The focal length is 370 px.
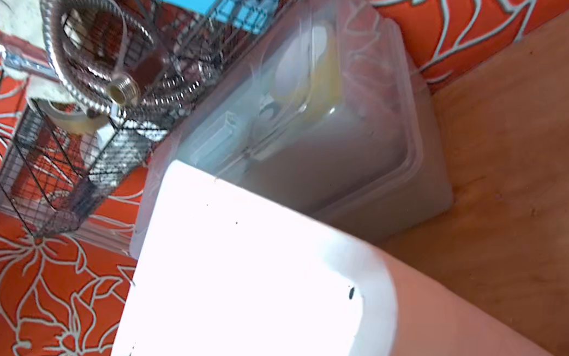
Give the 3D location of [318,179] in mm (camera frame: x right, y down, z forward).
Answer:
(34, 3, 375)

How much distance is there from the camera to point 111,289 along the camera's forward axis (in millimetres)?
906

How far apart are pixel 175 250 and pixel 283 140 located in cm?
13.7

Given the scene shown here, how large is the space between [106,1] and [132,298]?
10.31 inches

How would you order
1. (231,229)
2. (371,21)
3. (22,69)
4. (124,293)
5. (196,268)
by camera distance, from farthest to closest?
(124,293) > (371,21) > (22,69) > (196,268) > (231,229)

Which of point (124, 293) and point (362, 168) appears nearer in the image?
point (362, 168)

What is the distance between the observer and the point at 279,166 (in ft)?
1.208

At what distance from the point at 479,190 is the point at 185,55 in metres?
0.328

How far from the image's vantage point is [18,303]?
767 mm

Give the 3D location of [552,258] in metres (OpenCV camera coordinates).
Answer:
(0.241, 0.068, 0.324)

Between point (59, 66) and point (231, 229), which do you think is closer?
point (231, 229)

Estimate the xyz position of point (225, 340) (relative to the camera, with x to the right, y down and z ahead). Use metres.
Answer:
(-0.036, 0.091, 0.210)

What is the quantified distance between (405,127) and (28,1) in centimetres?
40.6

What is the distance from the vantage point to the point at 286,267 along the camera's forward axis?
187 millimetres

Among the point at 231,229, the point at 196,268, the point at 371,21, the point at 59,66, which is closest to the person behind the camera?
the point at 231,229

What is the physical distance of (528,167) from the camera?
37.8cm

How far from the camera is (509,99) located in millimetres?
429

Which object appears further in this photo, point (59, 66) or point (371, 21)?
point (371, 21)

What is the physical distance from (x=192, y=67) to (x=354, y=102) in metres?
0.148

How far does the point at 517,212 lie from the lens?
1.199 ft

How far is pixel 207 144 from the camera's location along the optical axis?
1.574 ft

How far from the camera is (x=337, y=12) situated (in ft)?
1.262

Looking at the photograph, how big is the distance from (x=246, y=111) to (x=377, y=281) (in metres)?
0.332
